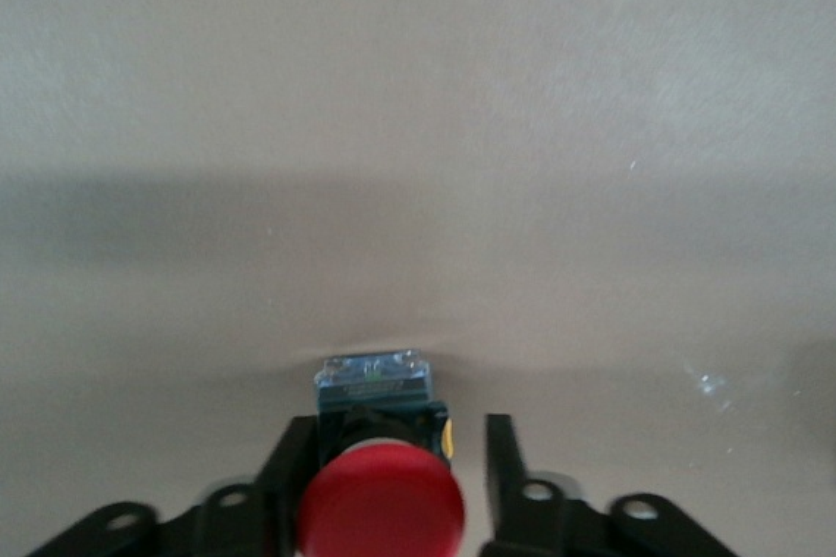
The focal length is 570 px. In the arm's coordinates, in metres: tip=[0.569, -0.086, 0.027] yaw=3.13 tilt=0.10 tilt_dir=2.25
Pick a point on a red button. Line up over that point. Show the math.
Red button: at (382, 510)
Where the gripper would land: (403, 446)
Gap right in the picture ≈ -0.004 m
Gap up in the picture ≈ 0.006 m, ignoring height (the point only appears below the landing spot because of the viewpoint)
Picture right, in the arm's axes = (cos(yaw), sin(yaw)) = (cos(3.13), sin(3.13)) = (-1.000, 0.012)
Picture up, in the arm's axes = (-sin(yaw), cos(yaw)) = (-0.012, -1.000)
Move = gap right × picture right + gap up × picture up = -0.004 × (-1.000, 0.012) + 0.006 × (-0.012, -1.000) = (0.004, -0.006) m
Goal = tip + move = (0.569, -0.086) + (0.004, -0.006) = (0.573, -0.092) m
Length of the move = √(0.004² + (-0.006)²) = 0.007 m
Lined up before the move (within 0.02 m)? 0.007 < 0.02, so yes
